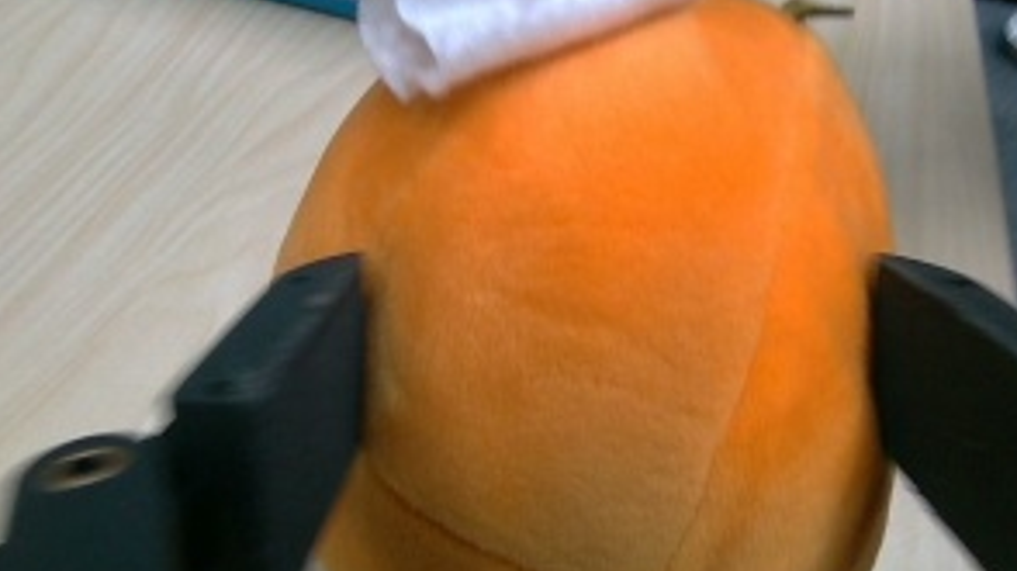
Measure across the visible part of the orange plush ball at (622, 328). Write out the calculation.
Physical span ≈ 5.8 cm
Edge pixels: (373, 334), (867, 324)
Span in the image = sqrt((867 - 373)^2 + (334 - 324)^2) = 494 px
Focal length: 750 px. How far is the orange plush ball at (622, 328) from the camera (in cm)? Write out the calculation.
Depth = focal length * physical span / span in the image = 750 * 5.8 / 494 = 8.8 cm
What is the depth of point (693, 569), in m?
0.071
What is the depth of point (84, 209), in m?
0.241
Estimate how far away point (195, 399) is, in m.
0.062
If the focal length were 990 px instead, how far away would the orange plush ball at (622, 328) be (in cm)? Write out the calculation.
Depth = focal length * physical span / span in the image = 990 * 5.8 / 494 = 11.6 cm
